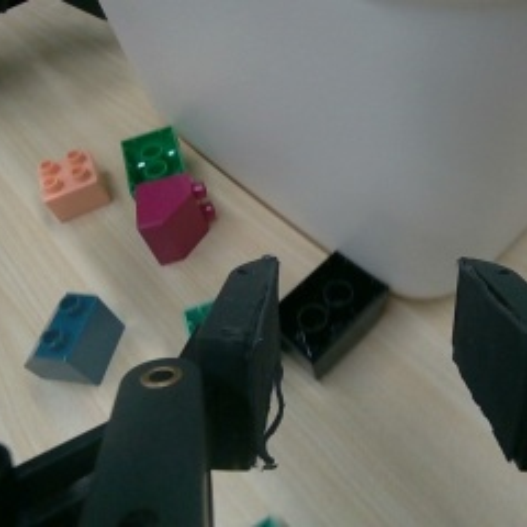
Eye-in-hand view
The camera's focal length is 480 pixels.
<question>Does the black brick located at (x=334, y=310) fit in 20 mm of space side to side? Reply YES or NO.</question>
<answer>NO.</answer>
<question>Do you know how wide the orange brick located at (x=71, y=185) is?</question>
<answer>34 mm.</answer>
<question>Please compare the orange brick located at (x=71, y=185) and the black brick located at (x=334, y=310) and say which is nearer to the camera.</question>
<answer>The black brick.</answer>
<question>Of the magenta sloped brick located at (x=172, y=218) and the green brick located at (x=152, y=157), which has the smaller depth?</question>
<answer>The magenta sloped brick.</answer>
<question>Looking at this photo, what's the depth of the dark blue brick located at (x=73, y=337)?</question>
<answer>201 mm.</answer>
